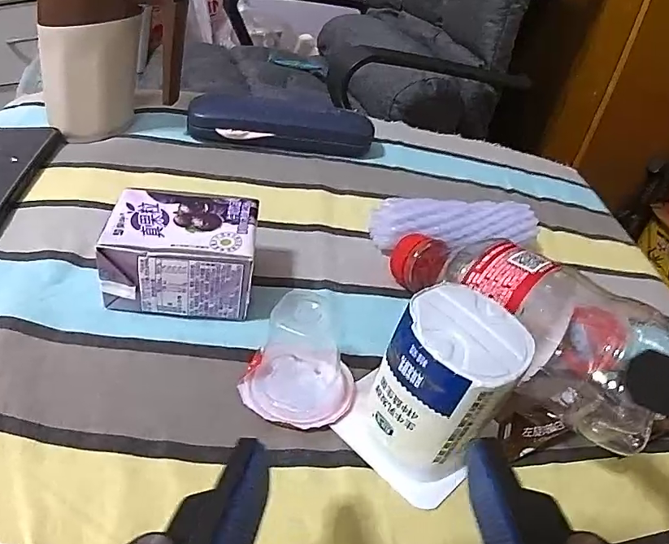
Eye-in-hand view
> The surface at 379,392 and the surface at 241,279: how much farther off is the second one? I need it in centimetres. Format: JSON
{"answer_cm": 3.6}
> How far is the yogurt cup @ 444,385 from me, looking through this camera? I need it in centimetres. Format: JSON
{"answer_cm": 15.0}
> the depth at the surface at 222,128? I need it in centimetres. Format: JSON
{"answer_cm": 36.2}
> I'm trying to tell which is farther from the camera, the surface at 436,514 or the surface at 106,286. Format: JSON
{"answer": "surface at 106,286"}
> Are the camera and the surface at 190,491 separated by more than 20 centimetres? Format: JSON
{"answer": false}
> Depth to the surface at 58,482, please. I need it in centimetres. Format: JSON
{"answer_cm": 14.5}
